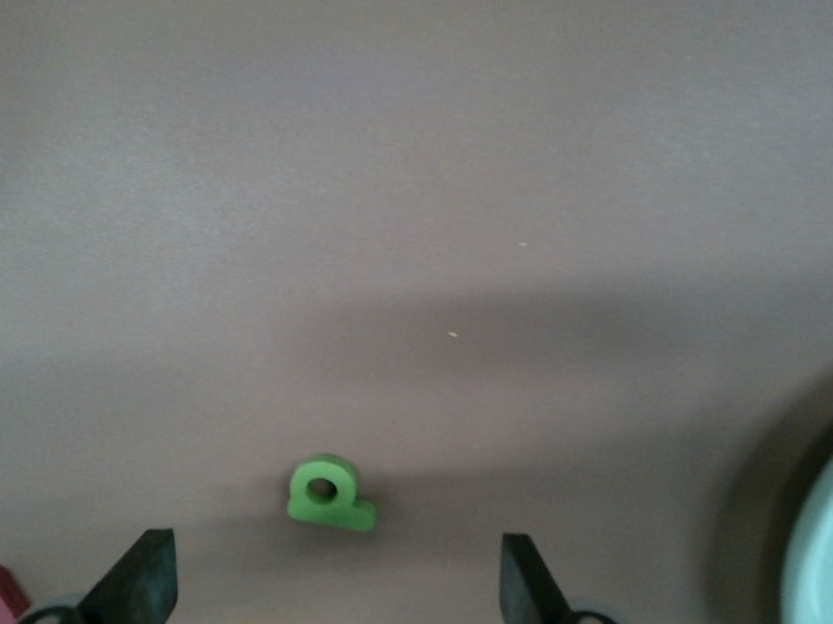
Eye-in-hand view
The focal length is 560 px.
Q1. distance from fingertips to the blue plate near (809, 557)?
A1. 155 mm

